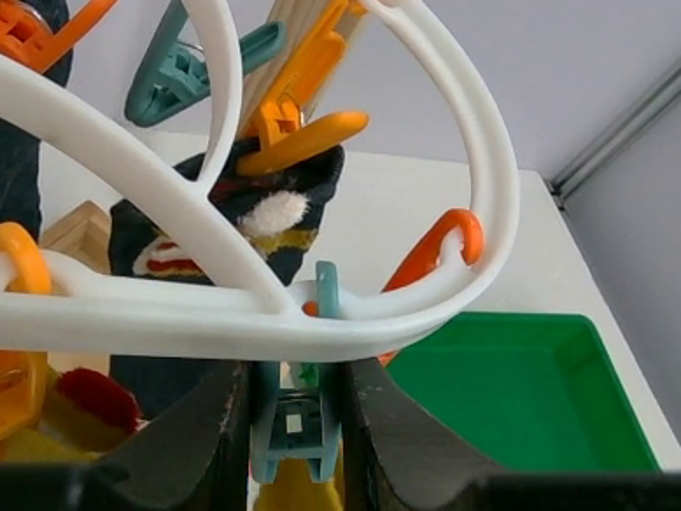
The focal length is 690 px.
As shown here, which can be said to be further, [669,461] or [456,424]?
[669,461]

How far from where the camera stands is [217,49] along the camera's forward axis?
0.148 metres

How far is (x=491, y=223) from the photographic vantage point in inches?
6.02

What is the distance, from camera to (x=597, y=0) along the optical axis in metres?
0.782

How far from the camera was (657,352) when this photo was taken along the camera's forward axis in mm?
958

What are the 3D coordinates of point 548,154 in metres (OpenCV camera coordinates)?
(0.307, -0.149, 1.028)

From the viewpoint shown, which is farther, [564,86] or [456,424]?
[564,86]

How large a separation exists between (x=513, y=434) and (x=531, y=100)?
1.418ft

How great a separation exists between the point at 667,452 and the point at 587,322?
19.7 centimetres

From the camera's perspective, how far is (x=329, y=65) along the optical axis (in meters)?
0.211

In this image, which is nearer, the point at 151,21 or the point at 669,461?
the point at 151,21

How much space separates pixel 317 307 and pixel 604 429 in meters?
0.744

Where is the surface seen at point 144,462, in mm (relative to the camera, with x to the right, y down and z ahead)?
(-21, 22, 73)

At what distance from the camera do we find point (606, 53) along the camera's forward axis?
0.864 metres

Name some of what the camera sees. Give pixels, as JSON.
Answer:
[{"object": "teal peg", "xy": [294, 443]}]

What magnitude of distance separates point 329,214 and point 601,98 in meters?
0.421

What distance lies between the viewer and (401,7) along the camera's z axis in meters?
0.191

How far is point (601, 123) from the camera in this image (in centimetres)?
99.3
